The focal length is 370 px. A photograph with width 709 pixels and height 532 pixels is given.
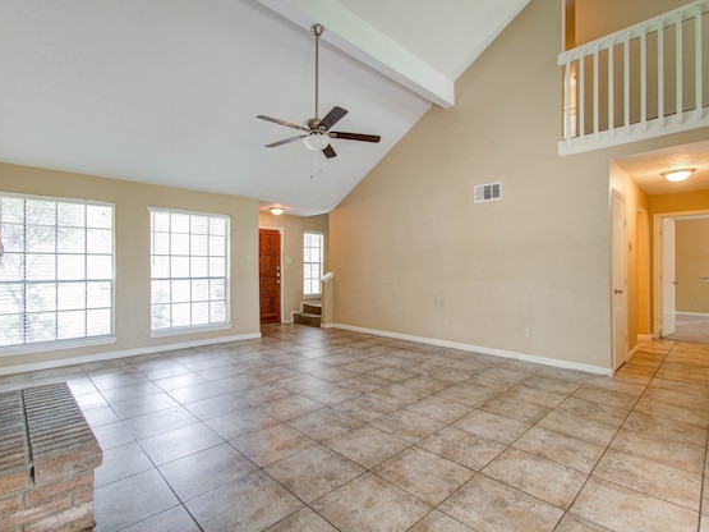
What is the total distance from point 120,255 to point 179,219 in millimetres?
1094

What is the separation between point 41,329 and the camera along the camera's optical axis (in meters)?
4.70

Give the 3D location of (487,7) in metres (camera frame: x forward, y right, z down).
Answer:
(4.88, 1.74, -3.40)

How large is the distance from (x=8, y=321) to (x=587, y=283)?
7.25 meters

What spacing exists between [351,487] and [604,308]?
12.6 ft

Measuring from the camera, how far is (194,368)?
186 inches

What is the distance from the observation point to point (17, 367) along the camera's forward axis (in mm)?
4466

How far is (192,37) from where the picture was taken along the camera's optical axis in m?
3.67

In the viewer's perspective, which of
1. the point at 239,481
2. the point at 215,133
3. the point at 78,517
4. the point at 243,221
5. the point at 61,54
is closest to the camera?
the point at 78,517

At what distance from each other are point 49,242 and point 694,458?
23.0 feet

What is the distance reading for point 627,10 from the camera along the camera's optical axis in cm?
508

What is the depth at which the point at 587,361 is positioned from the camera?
4.63 meters

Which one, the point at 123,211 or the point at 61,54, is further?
the point at 123,211

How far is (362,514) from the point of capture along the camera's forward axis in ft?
6.46

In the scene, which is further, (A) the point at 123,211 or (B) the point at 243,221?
(B) the point at 243,221

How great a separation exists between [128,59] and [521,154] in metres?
4.86

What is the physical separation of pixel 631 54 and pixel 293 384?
6.05 metres

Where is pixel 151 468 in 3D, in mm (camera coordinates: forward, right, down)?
(2396, -1364, 1355)

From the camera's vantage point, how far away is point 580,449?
2.71m

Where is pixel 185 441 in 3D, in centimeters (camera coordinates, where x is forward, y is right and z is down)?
(276, -130, 135)

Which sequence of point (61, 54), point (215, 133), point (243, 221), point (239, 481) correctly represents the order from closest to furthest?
1. point (239, 481)
2. point (61, 54)
3. point (215, 133)
4. point (243, 221)

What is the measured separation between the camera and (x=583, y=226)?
4.65m

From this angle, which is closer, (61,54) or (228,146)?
(61,54)
